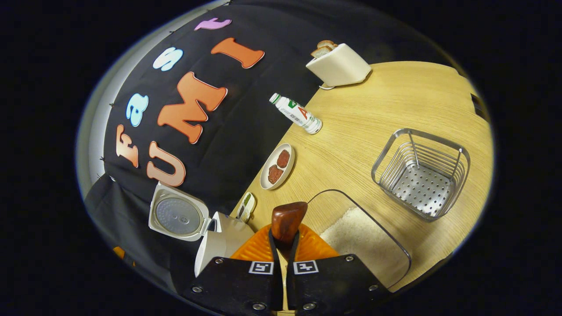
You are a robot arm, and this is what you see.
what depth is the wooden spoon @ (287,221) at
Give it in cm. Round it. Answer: 10 cm or so.
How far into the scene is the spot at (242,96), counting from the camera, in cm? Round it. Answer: Roughly 63 cm.
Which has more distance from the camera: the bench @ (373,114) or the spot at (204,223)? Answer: The spot at (204,223) is further.
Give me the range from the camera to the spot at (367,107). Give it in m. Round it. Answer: Looks like 0.30 m.
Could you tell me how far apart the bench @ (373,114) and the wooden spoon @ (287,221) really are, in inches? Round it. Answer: Somewhere around 13 in.
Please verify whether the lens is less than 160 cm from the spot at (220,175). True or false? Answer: true
